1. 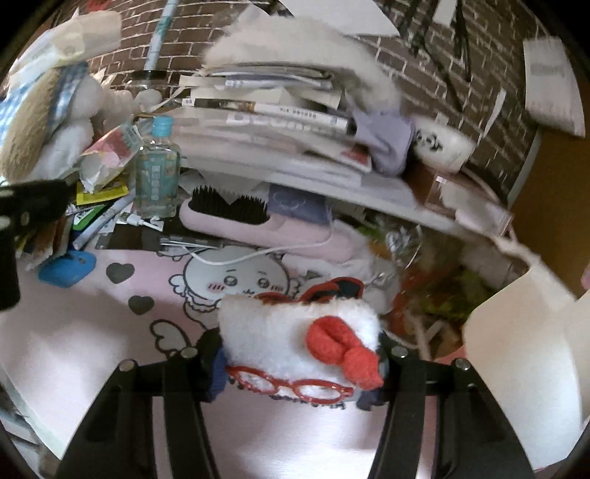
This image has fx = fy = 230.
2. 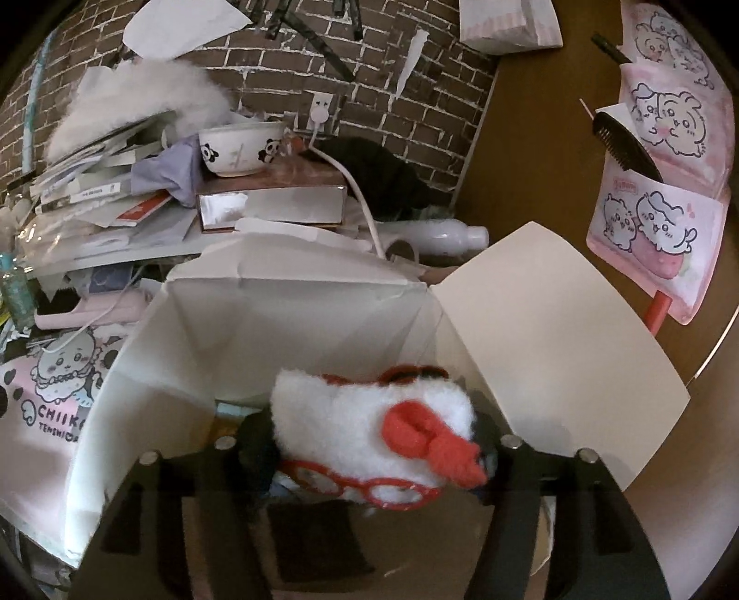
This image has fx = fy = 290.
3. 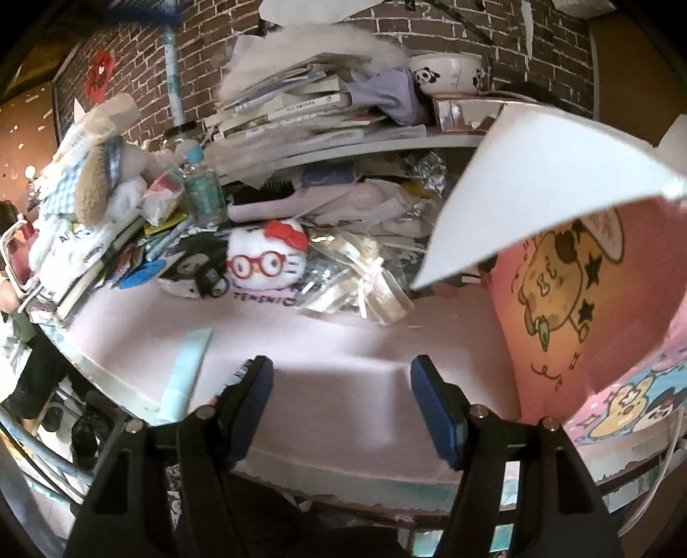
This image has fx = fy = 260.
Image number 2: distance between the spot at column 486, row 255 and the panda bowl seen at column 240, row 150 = 270 mm
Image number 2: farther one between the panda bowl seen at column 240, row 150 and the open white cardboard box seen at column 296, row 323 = the panda bowl
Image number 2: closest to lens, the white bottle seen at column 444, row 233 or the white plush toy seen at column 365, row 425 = the white plush toy
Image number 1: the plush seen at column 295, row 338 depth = 76 mm
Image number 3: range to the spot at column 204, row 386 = 140 mm
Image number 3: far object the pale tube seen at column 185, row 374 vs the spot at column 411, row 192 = the spot at column 411, row 192
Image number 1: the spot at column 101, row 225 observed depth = 172 mm
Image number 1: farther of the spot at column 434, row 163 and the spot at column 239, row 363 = the spot at column 434, row 163
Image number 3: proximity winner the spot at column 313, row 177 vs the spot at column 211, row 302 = the spot at column 211, row 302
